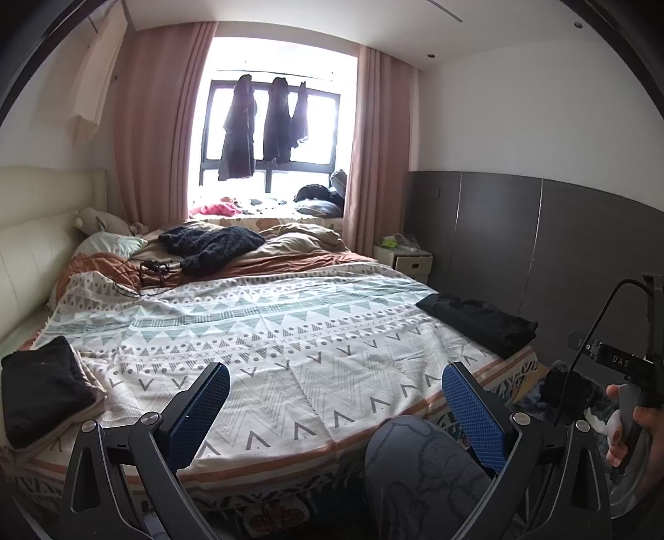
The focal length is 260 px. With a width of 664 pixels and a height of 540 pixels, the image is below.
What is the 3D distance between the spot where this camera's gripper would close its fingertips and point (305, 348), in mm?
523

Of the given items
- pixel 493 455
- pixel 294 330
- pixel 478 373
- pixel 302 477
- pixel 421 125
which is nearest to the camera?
pixel 493 455

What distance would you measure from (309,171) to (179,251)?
211.3 centimetres

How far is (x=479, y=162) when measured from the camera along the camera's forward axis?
157.3 cm

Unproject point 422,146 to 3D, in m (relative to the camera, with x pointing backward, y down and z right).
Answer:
(-2.098, -1.382, 0.860)

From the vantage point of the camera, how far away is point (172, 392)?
0.41m

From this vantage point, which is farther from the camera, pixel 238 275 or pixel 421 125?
pixel 421 125

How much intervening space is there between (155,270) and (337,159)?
2.57m

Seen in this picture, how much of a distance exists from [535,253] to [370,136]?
1.57 metres

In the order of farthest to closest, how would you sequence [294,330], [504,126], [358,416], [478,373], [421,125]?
[421,125]
[504,126]
[294,330]
[478,373]
[358,416]

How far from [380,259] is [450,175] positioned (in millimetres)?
963

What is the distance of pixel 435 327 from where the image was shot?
30.13 inches

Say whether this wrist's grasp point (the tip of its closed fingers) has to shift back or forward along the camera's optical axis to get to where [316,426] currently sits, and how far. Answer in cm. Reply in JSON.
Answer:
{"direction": "forward", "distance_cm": 26.8}

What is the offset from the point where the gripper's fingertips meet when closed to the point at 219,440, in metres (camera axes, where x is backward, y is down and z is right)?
(-0.202, 0.215, -0.187)

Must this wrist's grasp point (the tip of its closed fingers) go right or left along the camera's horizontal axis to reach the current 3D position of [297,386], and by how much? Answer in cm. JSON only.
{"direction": "left", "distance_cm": 7.6}

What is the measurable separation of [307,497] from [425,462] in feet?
0.87

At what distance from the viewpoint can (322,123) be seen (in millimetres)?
2668

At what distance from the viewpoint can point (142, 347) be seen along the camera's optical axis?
0.54 metres

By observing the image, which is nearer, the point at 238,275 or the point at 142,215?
the point at 238,275

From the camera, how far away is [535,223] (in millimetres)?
1231

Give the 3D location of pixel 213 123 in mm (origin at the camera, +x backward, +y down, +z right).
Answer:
(-2185, -1842, -1349)

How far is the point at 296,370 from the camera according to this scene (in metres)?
0.55

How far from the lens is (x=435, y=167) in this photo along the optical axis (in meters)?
2.00

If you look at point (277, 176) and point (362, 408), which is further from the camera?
point (277, 176)

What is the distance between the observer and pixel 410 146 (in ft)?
7.08

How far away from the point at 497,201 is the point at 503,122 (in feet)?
2.14

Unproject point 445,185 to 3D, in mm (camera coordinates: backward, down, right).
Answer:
(-1902, -879, 956)
